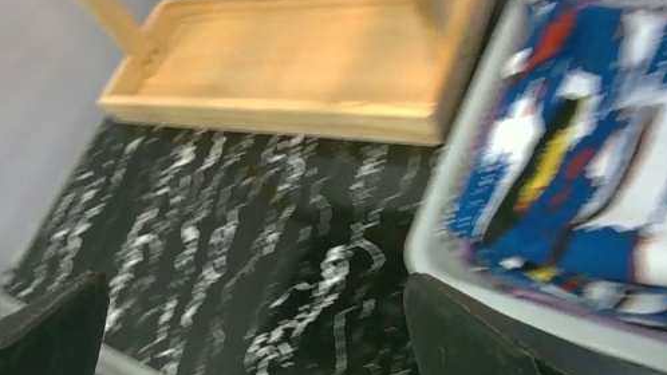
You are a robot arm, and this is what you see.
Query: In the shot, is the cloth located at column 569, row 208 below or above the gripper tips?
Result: above
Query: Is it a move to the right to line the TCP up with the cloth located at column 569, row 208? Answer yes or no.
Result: yes
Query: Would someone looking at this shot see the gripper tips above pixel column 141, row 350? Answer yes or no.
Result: yes
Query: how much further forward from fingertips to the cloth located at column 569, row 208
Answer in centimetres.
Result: 17 cm
